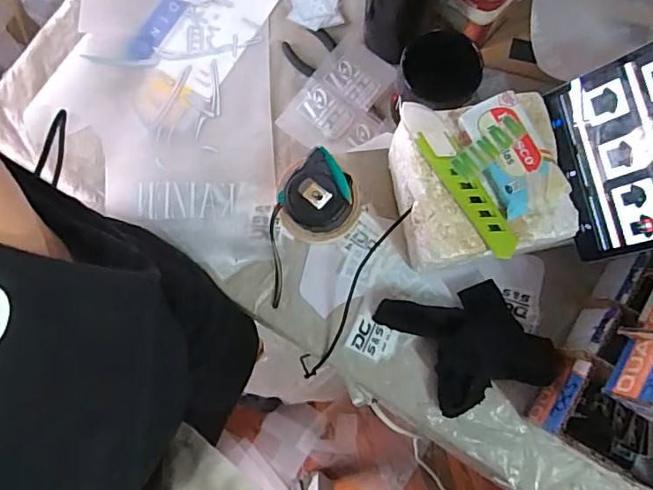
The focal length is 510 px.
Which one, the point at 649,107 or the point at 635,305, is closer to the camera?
the point at 649,107

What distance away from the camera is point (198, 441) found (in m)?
0.423

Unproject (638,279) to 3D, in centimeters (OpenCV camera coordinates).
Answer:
(29.4, 3.2, 47.4)

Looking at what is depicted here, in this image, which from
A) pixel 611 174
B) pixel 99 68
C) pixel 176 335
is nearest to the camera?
pixel 176 335

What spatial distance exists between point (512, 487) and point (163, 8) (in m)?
0.662

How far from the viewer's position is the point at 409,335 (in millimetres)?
532

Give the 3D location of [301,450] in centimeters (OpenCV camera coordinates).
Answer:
(-5.8, 47.4, 118.1)

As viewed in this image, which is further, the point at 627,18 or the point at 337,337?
the point at 627,18

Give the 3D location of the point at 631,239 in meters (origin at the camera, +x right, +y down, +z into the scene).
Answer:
(0.258, -0.005, 0.425)

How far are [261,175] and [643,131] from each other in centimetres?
37.1

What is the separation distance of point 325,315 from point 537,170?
0.255m

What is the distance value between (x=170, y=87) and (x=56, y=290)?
426mm

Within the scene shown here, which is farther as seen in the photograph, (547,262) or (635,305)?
(547,262)

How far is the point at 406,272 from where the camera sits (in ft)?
1.813

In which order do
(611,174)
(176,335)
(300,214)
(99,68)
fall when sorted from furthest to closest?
(99,68) > (300,214) > (611,174) > (176,335)

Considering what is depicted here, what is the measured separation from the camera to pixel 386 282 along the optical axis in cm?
54.9

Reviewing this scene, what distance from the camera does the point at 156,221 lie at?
0.540m

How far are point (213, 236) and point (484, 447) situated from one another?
1.165ft

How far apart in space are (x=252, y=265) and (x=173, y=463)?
0.205 meters

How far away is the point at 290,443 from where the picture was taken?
1185 mm

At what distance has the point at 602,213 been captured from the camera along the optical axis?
44.2 centimetres

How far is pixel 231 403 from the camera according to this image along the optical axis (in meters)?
0.541

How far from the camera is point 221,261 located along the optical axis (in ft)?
1.771
